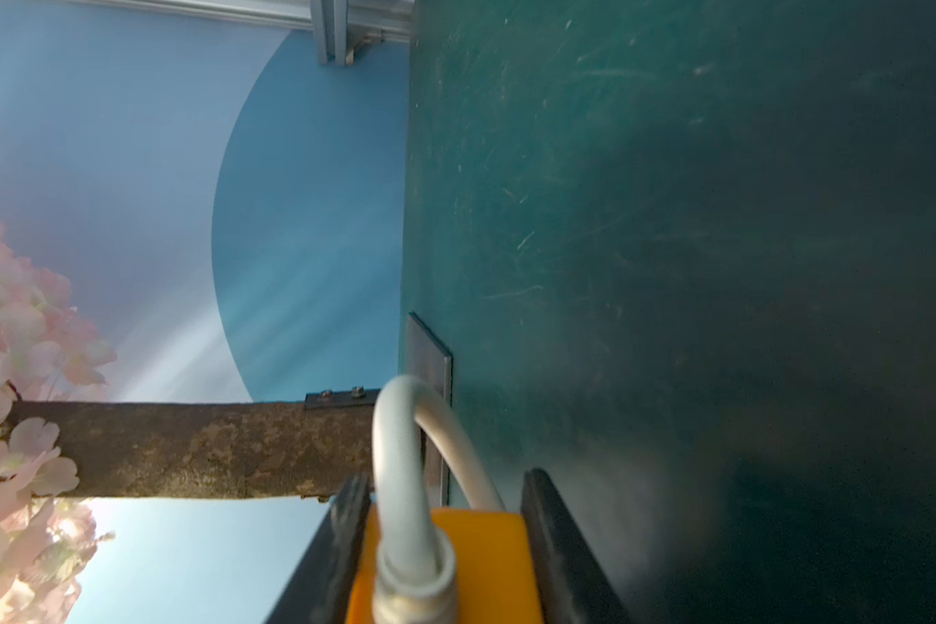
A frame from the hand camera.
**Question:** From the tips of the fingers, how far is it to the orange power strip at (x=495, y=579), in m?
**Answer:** 0.024 meters

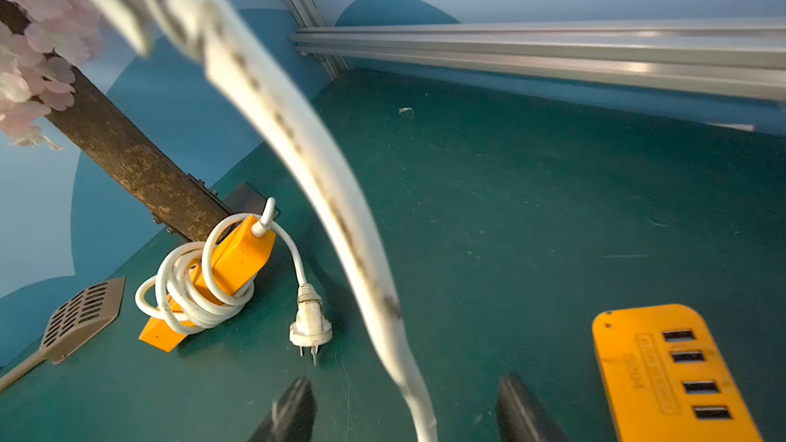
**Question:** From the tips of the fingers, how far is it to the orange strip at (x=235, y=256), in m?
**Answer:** 0.273 meters

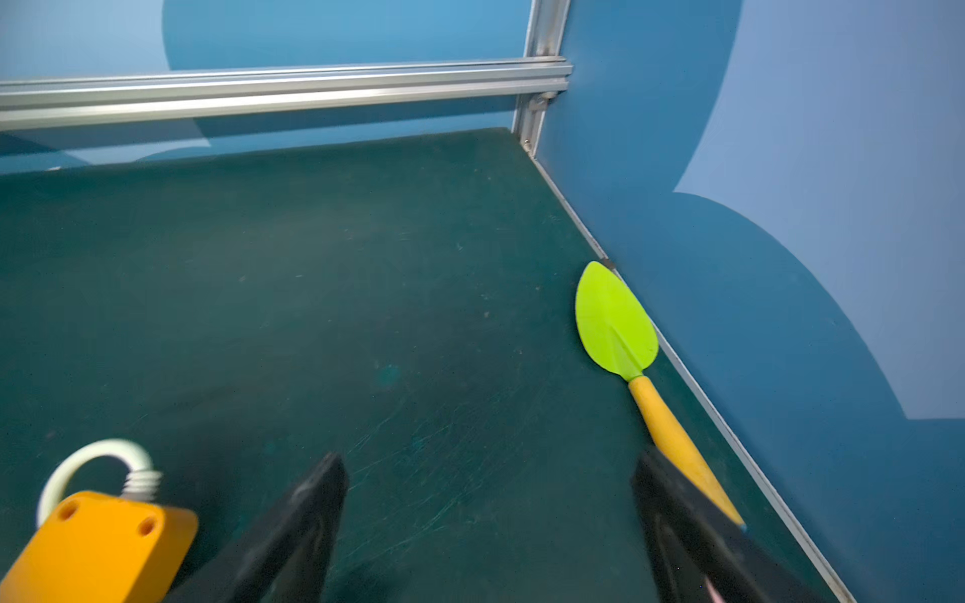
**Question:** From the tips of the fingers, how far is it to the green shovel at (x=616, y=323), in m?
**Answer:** 0.253 meters

